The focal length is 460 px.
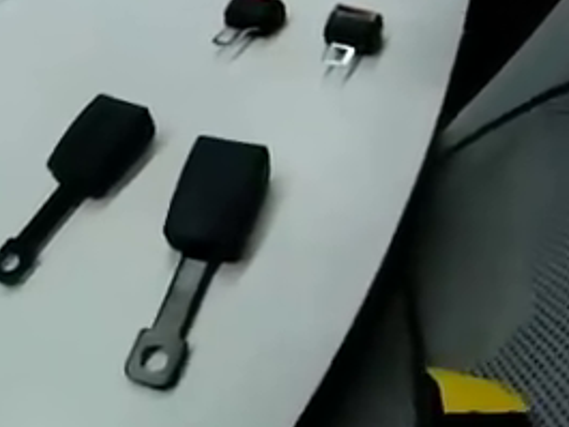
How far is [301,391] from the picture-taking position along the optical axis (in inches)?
8.55

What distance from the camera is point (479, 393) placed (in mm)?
93

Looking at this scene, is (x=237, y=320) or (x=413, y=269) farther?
(x=413, y=269)

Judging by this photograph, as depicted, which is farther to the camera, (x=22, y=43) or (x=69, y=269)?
(x=22, y=43)

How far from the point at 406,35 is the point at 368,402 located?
0.321 meters

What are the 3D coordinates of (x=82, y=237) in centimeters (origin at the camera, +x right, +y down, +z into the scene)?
(-12.4, 1.7, 26.3)

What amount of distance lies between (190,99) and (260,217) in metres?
0.124

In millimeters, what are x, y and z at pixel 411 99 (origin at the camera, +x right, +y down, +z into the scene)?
(103, -85, 343)

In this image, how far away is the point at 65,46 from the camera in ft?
1.263

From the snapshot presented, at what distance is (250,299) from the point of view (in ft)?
0.808

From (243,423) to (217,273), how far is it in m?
0.087

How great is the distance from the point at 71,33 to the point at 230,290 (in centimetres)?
33.0

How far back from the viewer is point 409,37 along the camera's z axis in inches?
15.51

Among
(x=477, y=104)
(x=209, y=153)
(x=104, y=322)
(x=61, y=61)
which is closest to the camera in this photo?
(x=104, y=322)

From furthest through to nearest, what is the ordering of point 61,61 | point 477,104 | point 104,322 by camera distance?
1. point 61,61
2. point 477,104
3. point 104,322

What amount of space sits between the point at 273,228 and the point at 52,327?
0.142 metres

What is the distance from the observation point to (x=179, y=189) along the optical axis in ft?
0.838

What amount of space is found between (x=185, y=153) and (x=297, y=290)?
126mm

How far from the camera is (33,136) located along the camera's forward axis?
12.32 inches

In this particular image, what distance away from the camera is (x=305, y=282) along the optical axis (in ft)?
0.830

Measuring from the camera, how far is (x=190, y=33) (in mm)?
395

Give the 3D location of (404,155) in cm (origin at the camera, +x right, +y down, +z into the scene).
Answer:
(8.5, -3.8, 31.0)

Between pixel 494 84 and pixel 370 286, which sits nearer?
pixel 370 286
